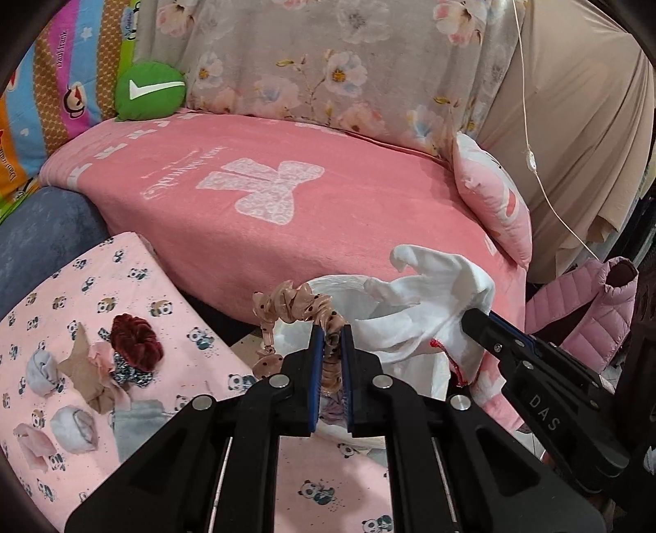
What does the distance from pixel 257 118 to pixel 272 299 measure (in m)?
0.953

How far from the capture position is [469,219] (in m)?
0.592

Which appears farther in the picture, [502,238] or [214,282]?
[502,238]

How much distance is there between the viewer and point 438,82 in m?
0.631

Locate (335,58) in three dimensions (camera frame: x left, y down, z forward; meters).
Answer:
(-0.007, -0.713, 0.638)

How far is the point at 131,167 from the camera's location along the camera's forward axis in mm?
429

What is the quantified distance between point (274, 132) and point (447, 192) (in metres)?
0.576

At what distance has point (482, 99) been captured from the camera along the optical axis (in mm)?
610

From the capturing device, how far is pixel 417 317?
0.160 metres

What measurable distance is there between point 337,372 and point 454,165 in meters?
0.778

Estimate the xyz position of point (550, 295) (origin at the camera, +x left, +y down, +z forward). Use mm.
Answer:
(-738, 92, 624)

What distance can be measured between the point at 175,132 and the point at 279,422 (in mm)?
892

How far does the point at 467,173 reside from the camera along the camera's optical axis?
1.806 feet

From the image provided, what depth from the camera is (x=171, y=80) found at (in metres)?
0.690

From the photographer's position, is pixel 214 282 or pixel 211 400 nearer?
pixel 211 400

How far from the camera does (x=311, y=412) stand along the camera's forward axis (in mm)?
68

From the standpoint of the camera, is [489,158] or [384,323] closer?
[384,323]

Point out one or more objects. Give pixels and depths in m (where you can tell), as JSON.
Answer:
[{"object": "tan scrap", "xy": [88, 369]}, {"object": "beige polka-dot scrunchie", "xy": [295, 304], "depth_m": 0.139}, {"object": "panda-print desk", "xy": [135, 283], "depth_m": 0.296}, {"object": "dark red scrunchie", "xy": [135, 342], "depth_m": 0.206}]
